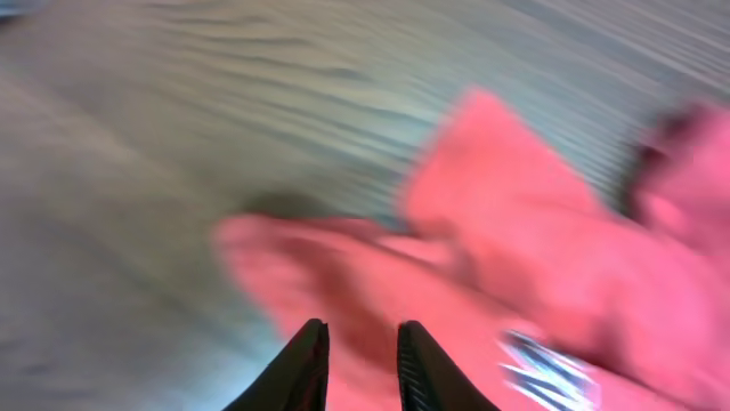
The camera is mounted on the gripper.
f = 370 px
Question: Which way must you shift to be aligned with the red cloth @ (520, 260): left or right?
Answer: right

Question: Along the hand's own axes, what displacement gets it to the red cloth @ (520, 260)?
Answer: 98mm to the right, 56mm down, 122mm forward

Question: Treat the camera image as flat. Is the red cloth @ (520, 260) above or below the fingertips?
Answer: Above

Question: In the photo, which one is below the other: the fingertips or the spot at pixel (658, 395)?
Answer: The spot at pixel (658, 395)

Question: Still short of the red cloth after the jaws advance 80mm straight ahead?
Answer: Yes

